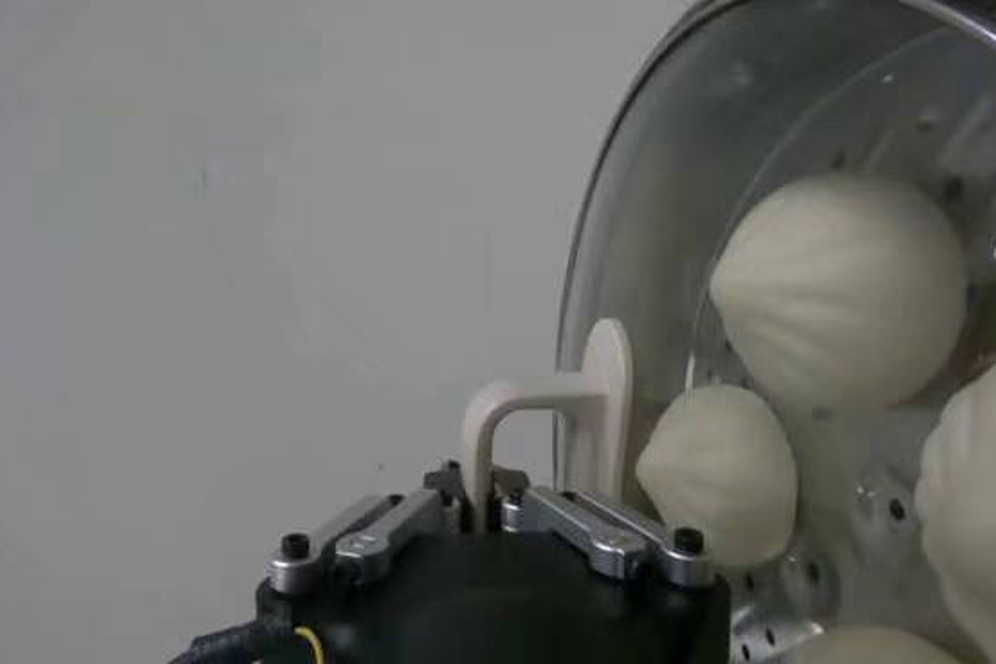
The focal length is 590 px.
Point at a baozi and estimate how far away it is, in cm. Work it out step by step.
Location: (839, 273)
Opposite edges: (838, 174), (838, 408)
Size in pixels = 408 - 174 = 234 px
Real size ≈ 7.1 cm
Depth = focal length × real size / size in pixels = 590 × 7.1 / 234 = 17.9 cm
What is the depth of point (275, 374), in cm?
47.2
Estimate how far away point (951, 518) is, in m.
0.117
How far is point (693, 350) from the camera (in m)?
0.305
